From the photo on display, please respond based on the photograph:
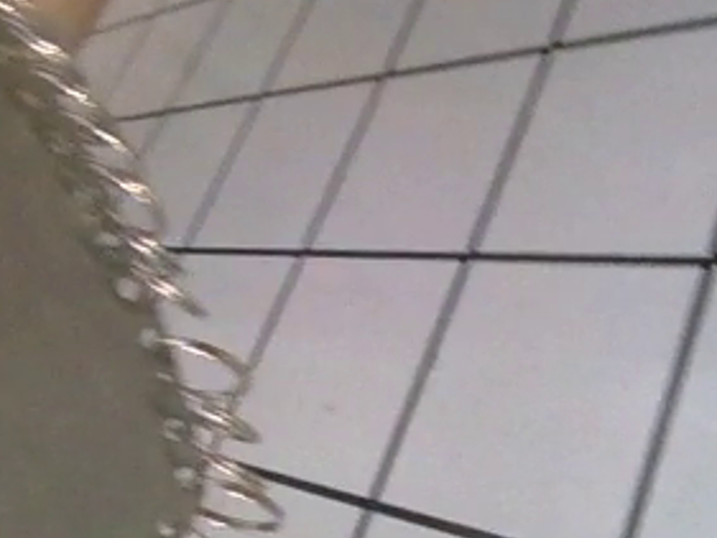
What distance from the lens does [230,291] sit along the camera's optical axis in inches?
19.00

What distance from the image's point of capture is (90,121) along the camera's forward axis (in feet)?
0.57

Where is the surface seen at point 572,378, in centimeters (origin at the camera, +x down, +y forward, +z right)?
(3.5, 32.4, 6.9)

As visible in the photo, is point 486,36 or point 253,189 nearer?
point 486,36

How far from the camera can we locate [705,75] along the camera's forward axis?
353mm

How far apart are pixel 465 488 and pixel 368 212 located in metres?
0.15

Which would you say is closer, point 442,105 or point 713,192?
point 713,192

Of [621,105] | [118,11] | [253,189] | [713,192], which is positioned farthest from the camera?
[118,11]

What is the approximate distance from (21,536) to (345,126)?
33.6cm

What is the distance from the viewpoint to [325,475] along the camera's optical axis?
37.5 centimetres

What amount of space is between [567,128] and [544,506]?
0.493 ft

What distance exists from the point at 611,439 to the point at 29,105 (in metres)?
0.20

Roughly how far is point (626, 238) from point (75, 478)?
0.22 meters

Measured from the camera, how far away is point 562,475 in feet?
1.01

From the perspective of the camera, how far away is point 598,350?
324 mm

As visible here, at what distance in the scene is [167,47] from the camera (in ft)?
2.29

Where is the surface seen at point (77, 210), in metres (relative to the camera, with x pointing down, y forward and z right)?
(-0.010, 0.175, -0.049)

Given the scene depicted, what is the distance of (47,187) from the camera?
172mm

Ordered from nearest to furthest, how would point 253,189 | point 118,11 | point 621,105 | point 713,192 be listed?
point 713,192
point 621,105
point 253,189
point 118,11

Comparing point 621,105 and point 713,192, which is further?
point 621,105

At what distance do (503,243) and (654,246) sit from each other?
6.4 centimetres

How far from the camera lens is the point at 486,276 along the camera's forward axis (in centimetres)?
37.4

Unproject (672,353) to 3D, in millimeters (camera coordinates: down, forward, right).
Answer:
(25, 305, 95)
